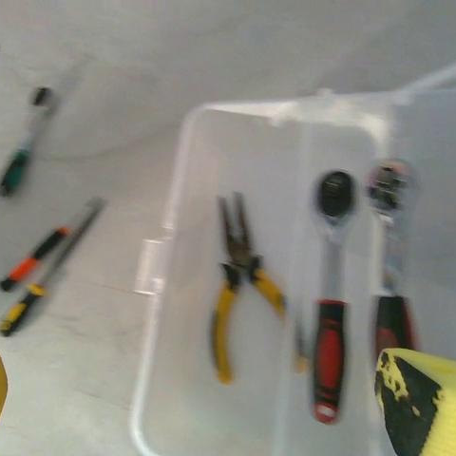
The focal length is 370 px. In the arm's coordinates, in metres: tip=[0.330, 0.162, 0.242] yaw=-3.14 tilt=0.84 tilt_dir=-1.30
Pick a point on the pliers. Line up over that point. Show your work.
Pliers: at (239, 253)
Going straight down, the gripper lands at: (272, 364)
Gap right in the picture ~ -0.019 m
Gap up in the picture ~ 0.091 m
Picture right, in the arm's axes = (cos(yaw), sin(yaw)) = (cos(-3.14), sin(-3.14)) = (-1.000, -0.002)
Picture up, in the arm's axes = (-sin(yaw), cos(yaw)) = (0.002, -1.000)
Move = gap right * picture right + gap up * picture up = -0.019 * (-1.000, -0.002) + 0.091 * (0.002, -1.000) = (0.019, -0.091) m
Goal = tip + move = (0.330, 0.162) + (0.019, -0.091) = (0.349, 0.071) m
Distance to move = sqrt(0.019**2 + (-0.091)**2) = 0.093 m
Lined up to begin with (within 0.02 m)? 0.093 >= 0.02, so no
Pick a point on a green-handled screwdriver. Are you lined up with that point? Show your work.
Green-handled screwdriver: at (22, 161)
Going straight down, the gripper lands at: (272, 364)
Gap right in the picture ~ -0.275 m
Gap up in the picture ~ 0.231 m
Picture right, in the arm's axes = (cos(yaw), sin(yaw)) = (cos(-3.14), sin(-3.14)) = (-1.000, -0.002)
Picture up, in the arm's axes = (-sin(yaw), cos(yaw)) = (0.002, -1.000)
Move = gap right * picture right + gap up * picture up = -0.275 * (-1.000, -0.002) + 0.231 * (0.002, -1.000) = (0.275, -0.230) m
Goal = tip + move = (0.330, 0.162) + (0.275, -0.230) = (0.605, -0.068) m
Distance to move = sqrt(0.275**2 + (-0.230)**2) = 0.359 m
Lined up (within 0.02 m)? 0.359 >= 0.02, so no
